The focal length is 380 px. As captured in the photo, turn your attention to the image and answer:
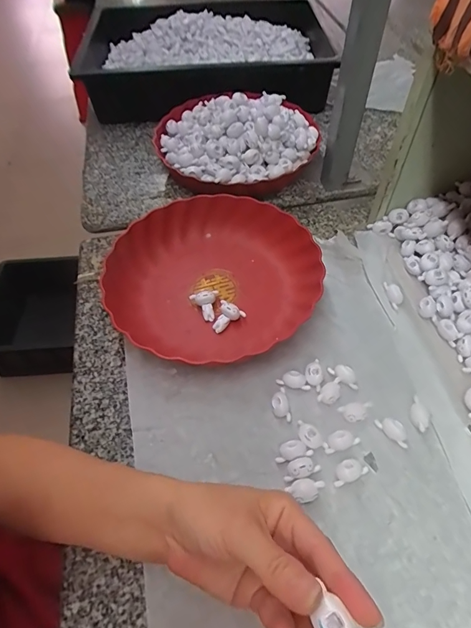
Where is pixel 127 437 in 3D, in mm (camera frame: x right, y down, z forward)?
(-105, 121, 370)

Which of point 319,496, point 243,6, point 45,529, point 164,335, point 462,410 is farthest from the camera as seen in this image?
point 243,6

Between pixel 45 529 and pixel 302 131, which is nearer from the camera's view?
pixel 45 529

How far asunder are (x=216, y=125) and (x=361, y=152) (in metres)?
0.262

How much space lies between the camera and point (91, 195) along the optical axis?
0.585 meters

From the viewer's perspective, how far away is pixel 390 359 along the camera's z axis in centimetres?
40.9

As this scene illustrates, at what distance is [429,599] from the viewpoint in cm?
29.2

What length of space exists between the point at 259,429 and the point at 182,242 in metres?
0.273

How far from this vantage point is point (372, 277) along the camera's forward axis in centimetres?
46.6

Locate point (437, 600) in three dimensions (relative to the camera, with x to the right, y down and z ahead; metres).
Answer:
(0.155, 0.220, 0.292)

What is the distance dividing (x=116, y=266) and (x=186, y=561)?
12.46 inches

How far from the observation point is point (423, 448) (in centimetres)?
35.3

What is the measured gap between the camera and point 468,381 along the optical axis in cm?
37.6

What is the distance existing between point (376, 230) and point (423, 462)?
0.940 ft

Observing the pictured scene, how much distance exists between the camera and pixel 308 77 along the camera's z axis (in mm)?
661

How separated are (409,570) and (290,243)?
0.349 m

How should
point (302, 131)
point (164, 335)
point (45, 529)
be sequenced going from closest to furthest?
point (45, 529) < point (164, 335) < point (302, 131)

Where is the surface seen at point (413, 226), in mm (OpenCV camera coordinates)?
(217, -107, 462)

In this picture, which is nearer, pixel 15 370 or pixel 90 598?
pixel 90 598

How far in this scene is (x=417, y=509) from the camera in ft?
1.069

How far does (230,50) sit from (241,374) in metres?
0.667

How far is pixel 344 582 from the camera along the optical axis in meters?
0.193

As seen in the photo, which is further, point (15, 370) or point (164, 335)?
point (15, 370)
